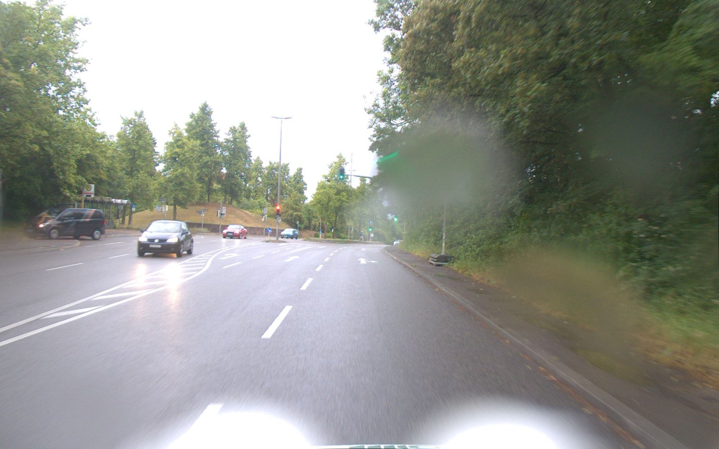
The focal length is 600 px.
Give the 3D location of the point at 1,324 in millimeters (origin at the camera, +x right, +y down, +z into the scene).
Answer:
(-5081, 1387, 8444)

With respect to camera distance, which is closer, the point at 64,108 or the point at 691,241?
the point at 691,241

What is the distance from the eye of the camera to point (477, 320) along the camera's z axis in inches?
379

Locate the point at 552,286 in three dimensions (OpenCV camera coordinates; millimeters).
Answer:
(3250, 1094, 10499)

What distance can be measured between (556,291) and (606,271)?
113 cm

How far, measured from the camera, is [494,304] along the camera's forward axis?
1073 cm

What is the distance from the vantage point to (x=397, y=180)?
147 ft

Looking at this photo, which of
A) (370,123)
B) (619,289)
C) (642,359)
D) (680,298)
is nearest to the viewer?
(642,359)

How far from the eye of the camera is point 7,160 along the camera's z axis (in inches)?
1315

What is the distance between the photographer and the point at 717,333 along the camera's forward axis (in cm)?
594

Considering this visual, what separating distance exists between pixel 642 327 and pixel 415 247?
2758 centimetres

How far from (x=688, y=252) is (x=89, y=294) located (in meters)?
10.7

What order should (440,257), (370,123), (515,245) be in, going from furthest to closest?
(440,257) → (370,123) → (515,245)

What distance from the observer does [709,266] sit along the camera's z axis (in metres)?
8.57

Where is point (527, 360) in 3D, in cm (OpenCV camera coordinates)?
(182, 149, 679)

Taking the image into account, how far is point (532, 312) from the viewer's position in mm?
10115

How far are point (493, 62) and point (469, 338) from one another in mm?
3993

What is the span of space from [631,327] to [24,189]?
3896 cm

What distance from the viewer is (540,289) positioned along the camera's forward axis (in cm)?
1145

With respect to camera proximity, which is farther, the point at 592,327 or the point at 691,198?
the point at 691,198

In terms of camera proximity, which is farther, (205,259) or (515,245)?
(205,259)

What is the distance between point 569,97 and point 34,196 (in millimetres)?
35212

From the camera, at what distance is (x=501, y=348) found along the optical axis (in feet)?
24.5
